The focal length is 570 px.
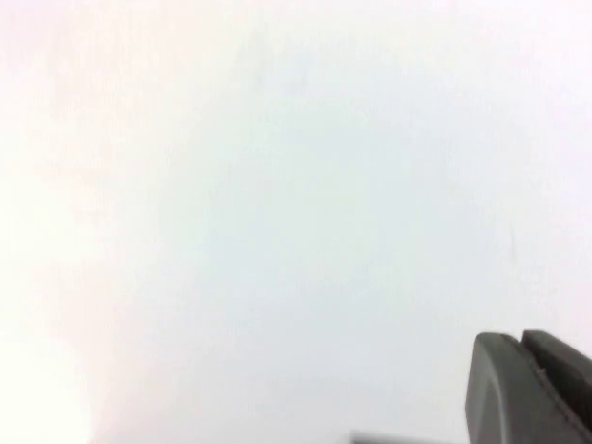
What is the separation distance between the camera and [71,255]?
2.025 feet

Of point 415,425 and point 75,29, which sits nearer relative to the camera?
point 75,29

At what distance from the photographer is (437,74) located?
0.61 meters

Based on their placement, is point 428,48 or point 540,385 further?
point 428,48

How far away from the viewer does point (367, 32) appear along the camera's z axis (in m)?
0.59

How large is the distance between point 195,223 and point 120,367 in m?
0.18

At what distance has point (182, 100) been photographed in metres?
0.59

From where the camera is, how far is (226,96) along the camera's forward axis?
0.59m

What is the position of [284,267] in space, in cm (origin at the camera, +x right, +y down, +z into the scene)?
(-1.3, 5.1, 63.3)

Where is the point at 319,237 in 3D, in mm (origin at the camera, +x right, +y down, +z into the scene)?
(26, 17, 629)

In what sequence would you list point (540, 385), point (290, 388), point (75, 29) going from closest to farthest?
point (540, 385), point (75, 29), point (290, 388)

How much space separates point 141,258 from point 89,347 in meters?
0.12

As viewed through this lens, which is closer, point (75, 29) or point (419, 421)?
point (75, 29)

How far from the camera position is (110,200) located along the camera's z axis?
60.8 cm

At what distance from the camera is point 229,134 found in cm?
60.2

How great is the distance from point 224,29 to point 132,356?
366 millimetres

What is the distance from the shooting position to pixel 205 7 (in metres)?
0.58

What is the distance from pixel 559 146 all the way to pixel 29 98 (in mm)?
554

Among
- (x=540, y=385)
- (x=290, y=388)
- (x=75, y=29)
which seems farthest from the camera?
(x=290, y=388)

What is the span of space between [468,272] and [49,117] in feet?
1.56

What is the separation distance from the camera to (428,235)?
2.090 ft

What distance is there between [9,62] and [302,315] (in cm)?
39.9

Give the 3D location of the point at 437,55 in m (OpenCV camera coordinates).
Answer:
(0.146, -0.172, 0.602)
